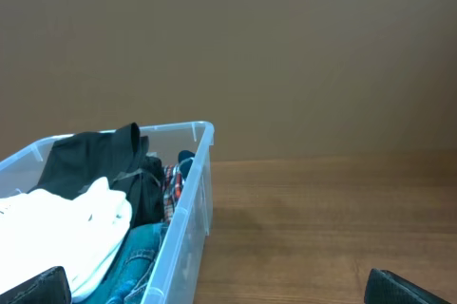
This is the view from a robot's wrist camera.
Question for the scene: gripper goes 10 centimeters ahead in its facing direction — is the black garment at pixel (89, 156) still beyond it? yes
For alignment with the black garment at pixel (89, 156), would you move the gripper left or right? left
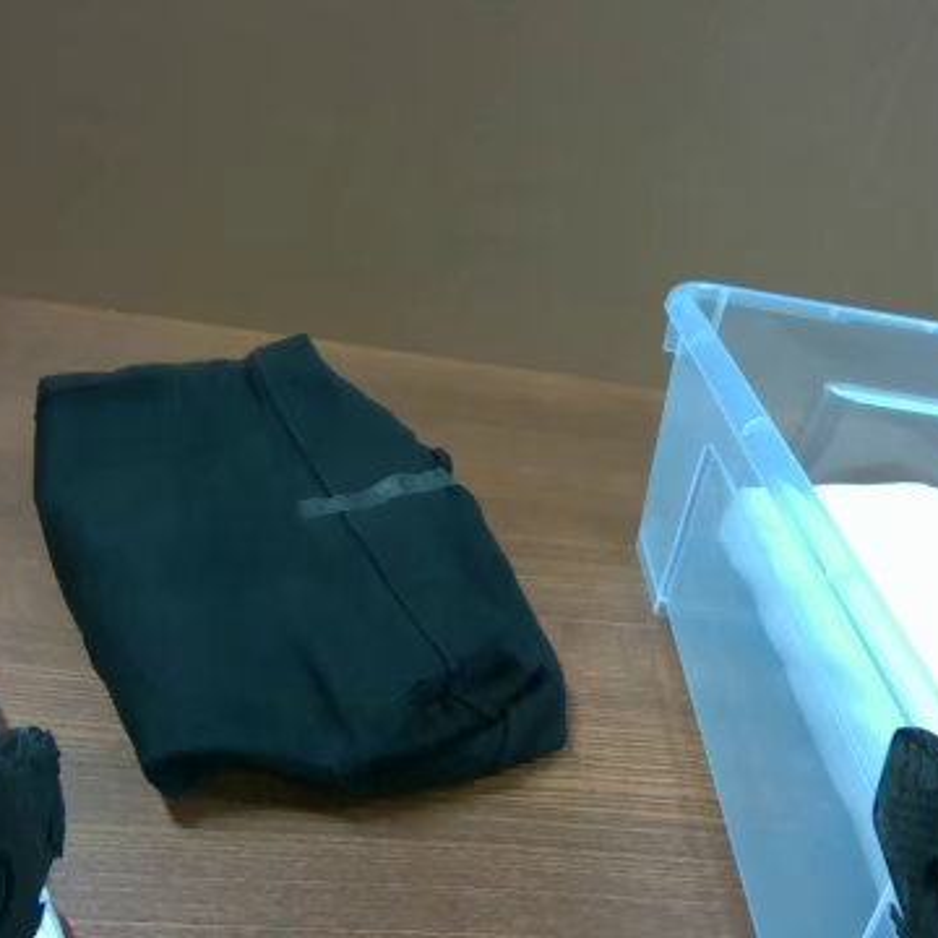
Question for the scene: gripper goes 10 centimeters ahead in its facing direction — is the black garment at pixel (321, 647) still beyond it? yes
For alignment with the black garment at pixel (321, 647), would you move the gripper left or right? left
